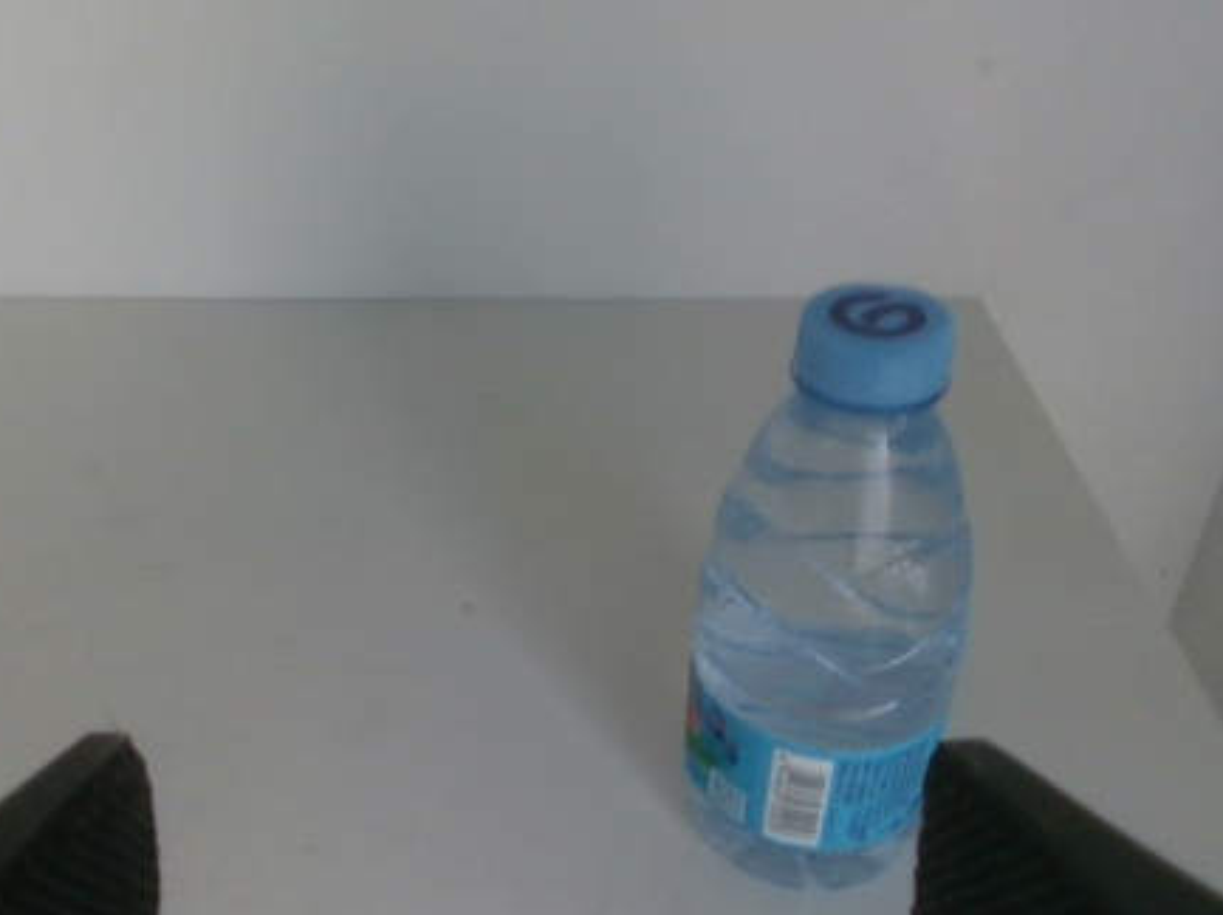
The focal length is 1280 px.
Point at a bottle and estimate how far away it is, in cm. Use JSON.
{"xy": [837, 566], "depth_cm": 28.5}
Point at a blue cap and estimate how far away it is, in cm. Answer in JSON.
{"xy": [877, 331], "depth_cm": 25.2}
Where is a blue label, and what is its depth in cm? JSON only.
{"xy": [831, 803], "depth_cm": 31.2}
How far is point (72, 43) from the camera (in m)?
0.561
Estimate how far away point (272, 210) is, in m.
0.609
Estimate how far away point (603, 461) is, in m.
0.502
